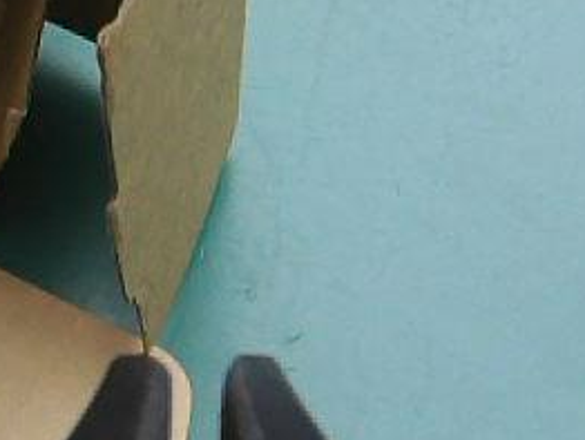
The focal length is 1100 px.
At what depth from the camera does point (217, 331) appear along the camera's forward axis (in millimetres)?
378

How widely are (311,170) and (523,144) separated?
3.25 inches

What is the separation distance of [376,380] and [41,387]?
11.0 cm

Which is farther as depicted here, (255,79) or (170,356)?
(255,79)

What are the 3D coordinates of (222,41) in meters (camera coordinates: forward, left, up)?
(0.328, 0.021, 0.054)

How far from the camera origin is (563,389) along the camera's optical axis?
38.3 cm

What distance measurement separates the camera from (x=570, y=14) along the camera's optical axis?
463 mm

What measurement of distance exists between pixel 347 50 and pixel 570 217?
0.11m

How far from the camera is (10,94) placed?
344 millimetres

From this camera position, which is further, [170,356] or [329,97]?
[329,97]

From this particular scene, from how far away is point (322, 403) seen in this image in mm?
370

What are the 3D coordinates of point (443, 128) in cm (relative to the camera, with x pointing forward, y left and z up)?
(42.8, -5.7, 3.5)

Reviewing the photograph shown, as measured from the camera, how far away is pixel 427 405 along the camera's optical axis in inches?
14.75

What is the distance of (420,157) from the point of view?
420mm

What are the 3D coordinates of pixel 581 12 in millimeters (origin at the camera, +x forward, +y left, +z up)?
(464, -118, 86)

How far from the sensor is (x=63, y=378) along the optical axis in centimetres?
35.7

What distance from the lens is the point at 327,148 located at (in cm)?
41.8

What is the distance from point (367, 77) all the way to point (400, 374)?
0.400ft

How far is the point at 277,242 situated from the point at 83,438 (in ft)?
0.98

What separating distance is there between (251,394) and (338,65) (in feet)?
1.11
